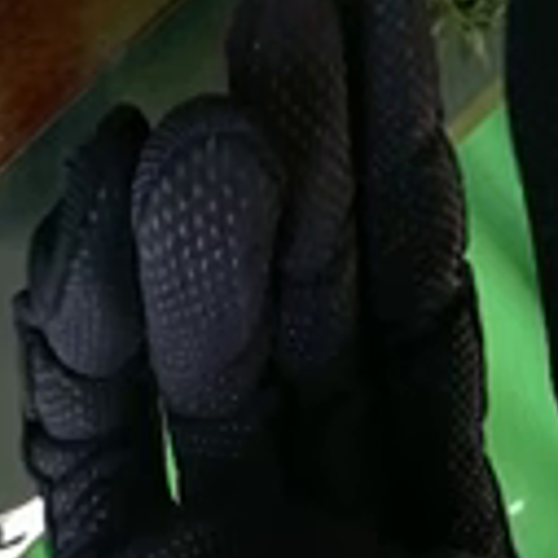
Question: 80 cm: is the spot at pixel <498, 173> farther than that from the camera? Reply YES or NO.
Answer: YES.

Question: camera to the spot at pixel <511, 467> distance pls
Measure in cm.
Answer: The camera is 130.9 cm from the spot at pixel <511, 467>.

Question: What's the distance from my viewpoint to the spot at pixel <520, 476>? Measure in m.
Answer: I'd estimate 1.305 m.

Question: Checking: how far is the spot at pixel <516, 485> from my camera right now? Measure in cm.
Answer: I'd say 130.8 cm.

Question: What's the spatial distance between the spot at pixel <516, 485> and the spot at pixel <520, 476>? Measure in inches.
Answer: 0.7 in or so.

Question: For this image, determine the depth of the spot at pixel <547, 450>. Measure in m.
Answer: Estimated at 1.288 m.

